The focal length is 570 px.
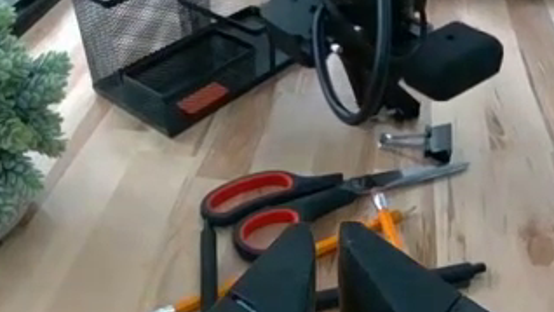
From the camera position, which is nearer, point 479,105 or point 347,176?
point 347,176

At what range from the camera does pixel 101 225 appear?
0.371 m

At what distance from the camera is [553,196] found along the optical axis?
388mm

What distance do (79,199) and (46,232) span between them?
0.034 meters

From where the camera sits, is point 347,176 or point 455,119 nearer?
point 347,176

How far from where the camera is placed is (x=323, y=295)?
32.5 centimetres

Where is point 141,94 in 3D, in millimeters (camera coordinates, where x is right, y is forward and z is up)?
(-111, 467, 50)

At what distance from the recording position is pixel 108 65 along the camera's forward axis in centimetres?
48.7

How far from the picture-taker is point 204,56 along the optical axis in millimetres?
513

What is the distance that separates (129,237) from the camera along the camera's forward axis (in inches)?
14.26

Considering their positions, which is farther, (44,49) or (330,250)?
(44,49)

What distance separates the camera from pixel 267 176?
394 millimetres

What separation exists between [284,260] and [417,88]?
0.292 metres

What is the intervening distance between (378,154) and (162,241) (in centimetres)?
17.2

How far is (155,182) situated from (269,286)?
336mm

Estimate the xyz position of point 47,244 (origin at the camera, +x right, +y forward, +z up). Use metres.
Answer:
(-0.145, 0.358, -0.056)

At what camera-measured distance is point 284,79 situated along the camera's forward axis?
0.505 m

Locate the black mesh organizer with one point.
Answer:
(166, 35)
